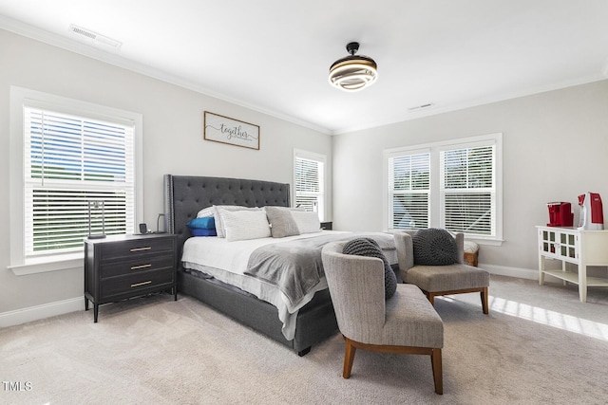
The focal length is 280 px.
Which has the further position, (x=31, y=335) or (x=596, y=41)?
(x=596, y=41)

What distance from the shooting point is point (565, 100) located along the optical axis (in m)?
3.71

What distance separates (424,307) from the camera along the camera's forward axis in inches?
69.1

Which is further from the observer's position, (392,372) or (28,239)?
(28,239)

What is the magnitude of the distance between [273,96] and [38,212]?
3113mm

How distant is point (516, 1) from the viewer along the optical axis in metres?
2.20

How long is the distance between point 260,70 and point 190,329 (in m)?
2.95

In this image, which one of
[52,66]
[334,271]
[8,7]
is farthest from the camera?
[52,66]

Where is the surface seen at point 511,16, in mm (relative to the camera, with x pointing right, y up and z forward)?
(1787, 1603, 2379)

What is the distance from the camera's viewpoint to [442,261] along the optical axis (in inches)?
113

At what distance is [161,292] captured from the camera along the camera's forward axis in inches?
132

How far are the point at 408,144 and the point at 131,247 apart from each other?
4.57m

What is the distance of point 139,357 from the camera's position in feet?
6.54

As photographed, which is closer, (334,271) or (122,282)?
(334,271)

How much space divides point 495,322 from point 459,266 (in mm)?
555

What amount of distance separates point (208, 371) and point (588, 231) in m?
4.02

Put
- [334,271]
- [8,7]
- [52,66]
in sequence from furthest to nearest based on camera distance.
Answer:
[52,66] → [8,7] → [334,271]

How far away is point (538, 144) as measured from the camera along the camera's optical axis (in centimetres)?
391

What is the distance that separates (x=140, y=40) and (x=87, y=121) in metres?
1.03

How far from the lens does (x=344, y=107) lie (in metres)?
4.69

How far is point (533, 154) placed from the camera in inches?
155

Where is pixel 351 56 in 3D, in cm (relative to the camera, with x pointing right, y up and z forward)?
(46, 140, 264)

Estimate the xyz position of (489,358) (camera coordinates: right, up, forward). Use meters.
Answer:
(1.31, -1.10, 1.96)
